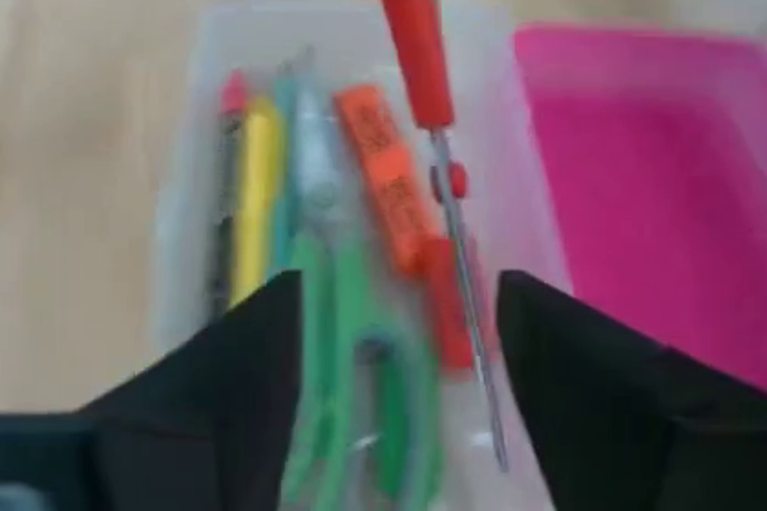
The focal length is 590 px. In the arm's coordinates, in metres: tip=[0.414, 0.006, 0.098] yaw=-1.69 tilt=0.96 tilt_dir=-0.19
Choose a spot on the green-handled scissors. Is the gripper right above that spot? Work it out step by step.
Green-handled scissors: at (358, 334)
Where the gripper would land: (343, 411)
Error right in the picture ≈ 0.004 m
Error up in the picture ≈ 0.025 m
Picture right, in the arm's axes = (cos(yaw), sin(yaw)) = (cos(-1.69), sin(-1.69)) = (-0.119, -0.993)
Picture up, in the arm's axes = (-sin(yaw), cos(yaw)) = (0.993, -0.119)
Move = error right × picture right + error up × picture up = 0.004 × (-0.119, -0.993) + 0.025 × (0.993, -0.119) = (0.024, -0.007) m
New position = tip + move = (0.414, 0.006) + (0.024, -0.007) = (0.438, -0.001) m
Distance to move = √(0.024² + (-0.007)²) = 0.025 m
Lined up (within 0.02 m)? 0.025 ≥ 0.02, so no
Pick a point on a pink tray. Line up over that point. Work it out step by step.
Pink tray: at (738, 252)
Where the gripper would land: (343, 411)
Error right in the picture ≈ 0.176 m
Error up in the picture ≈ 0.076 m
Picture right, in the arm's axes = (cos(yaw), sin(yaw)) = (cos(-1.69), sin(-1.69)) = (-0.119, -0.993)
Picture up, in the arm's axes = (-sin(yaw), cos(yaw)) = (0.993, -0.119)
Move = error right × picture right + error up × picture up = 0.176 × (-0.119, -0.993) + 0.076 × (0.993, -0.119) = (0.055, -0.184) m
New position = tip + move = (0.414, 0.006) + (0.055, -0.184) = (0.469, -0.178) m
Distance to move = √(0.055² + (-0.184)²) = 0.192 m
Lined up before moving (within 0.02 m)? 0.192 ≥ 0.02, so no
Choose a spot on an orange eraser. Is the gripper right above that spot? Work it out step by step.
Orange eraser: at (399, 196)
Where the gripper would land: (343, 411)
Error right in the picture ≈ 0.022 m
Error up in the picture ≈ 0.085 m
Picture right, in the arm's axes = (cos(yaw), sin(yaw)) = (cos(-1.69), sin(-1.69)) = (-0.119, -0.993)
Picture up, in the arm's axes = (-sin(yaw), cos(yaw)) = (0.993, -0.119)
Move = error right × picture right + error up × picture up = 0.022 × (-0.119, -0.993) + 0.085 × (0.993, -0.119) = (0.082, -0.032) m
New position = tip + move = (0.414, 0.006) + (0.082, -0.032) = (0.496, -0.026) m
Distance to move = √(0.082² + (-0.032)²) = 0.088 m
Lined up (within 0.02 m)? 0.088 ≥ 0.02, so no
